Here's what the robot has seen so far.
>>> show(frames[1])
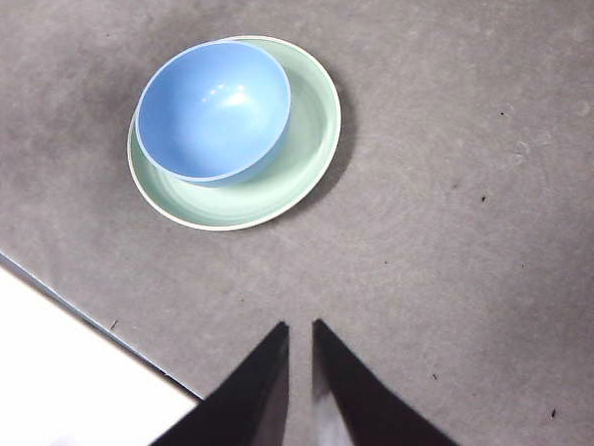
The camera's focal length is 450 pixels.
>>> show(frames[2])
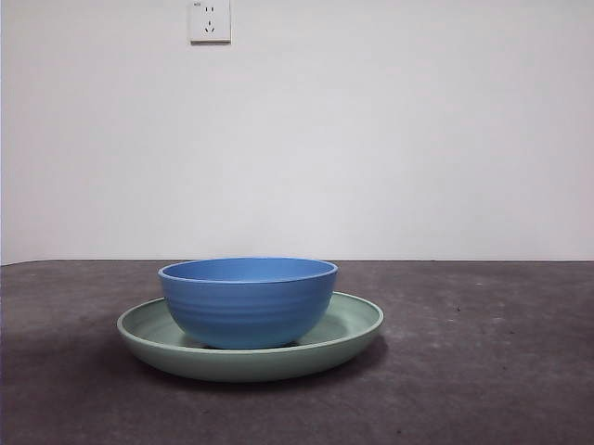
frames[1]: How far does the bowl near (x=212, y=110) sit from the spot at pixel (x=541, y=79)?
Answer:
0.299 m
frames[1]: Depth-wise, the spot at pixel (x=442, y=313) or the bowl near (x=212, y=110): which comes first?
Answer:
the spot at pixel (x=442, y=313)
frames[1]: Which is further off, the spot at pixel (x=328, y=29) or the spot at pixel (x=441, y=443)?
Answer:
the spot at pixel (x=328, y=29)
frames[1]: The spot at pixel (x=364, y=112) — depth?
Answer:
0.421 m
